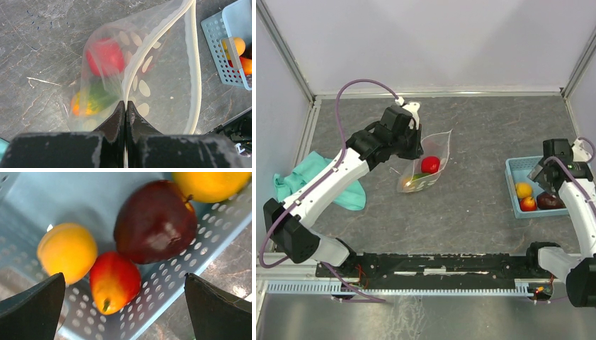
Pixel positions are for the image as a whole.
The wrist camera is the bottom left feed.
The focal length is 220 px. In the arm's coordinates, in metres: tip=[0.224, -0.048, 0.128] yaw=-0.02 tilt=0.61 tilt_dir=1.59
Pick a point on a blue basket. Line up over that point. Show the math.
Blue basket: pixel (21, 174)
Going straight down, the gripper lands at: (125, 249)
Offset right in the image ~ -0.120 m
Offset up in the image ~ 0.075 m
Image right, in the arm's axes = (cos(yaw), sin(yaw)) = (cos(-0.02), sin(-0.02)) = (1.000, -0.020)
Image up, in the arm's axes = (-sin(yaw), cos(yaw)) = (0.020, 1.000)
Move = offset right * image right + offset up * image up = -0.120 * (1.000, -0.020) + 0.075 * (0.020, 1.000) = (-0.118, 0.077) m
Goal = tip + move = (0.224, -0.048) + (-0.118, 0.077) = (0.106, 0.029) m
Length of the move = sqrt((-0.118)**2 + 0.077**2) = 0.141 m
Lined up before the move (within 0.02 m)? 0.141 >= 0.02, so no
